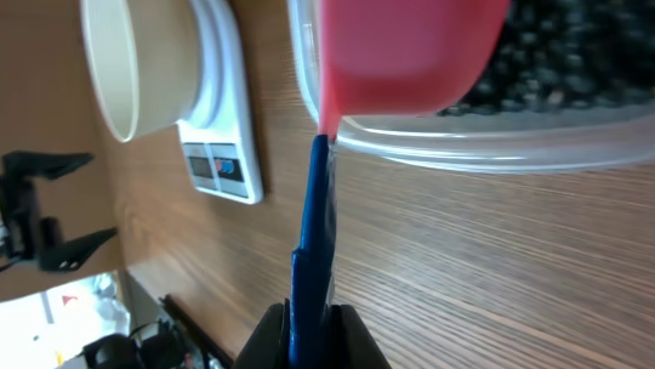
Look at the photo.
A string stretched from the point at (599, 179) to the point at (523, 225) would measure 4.1 centimeters.
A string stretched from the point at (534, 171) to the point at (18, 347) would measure 272.5 centimeters.
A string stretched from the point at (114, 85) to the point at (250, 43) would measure 17.6 centimeters.
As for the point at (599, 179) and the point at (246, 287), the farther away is the point at (246, 287).
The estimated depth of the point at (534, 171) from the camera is 12.0 centimeters.
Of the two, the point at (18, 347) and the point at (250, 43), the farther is the point at (18, 347).
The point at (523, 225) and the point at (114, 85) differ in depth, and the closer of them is the point at (523, 225).
